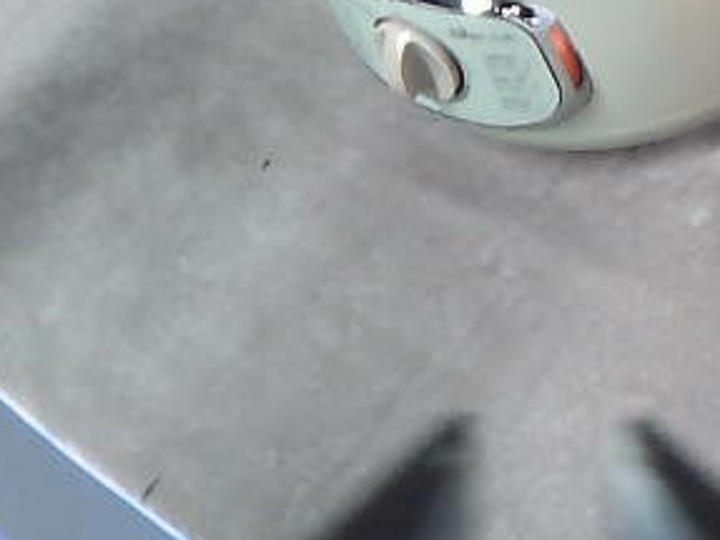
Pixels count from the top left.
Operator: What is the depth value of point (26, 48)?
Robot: 67.3 cm
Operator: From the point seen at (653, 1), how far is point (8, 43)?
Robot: 42.6 cm
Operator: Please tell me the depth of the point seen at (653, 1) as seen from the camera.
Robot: 37.6 cm
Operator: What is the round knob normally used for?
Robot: Turning to adjust a setting
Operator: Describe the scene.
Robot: A pale, rounded appliance with a light green control panel, a knob and an orange-red part sits at the top right on a grey surface. The surface is mostly bare, with a couple of small dark marks and a blue-grey area past its edge at the lower left. Two dark, blurry gripper fingers reach in from the bottom.
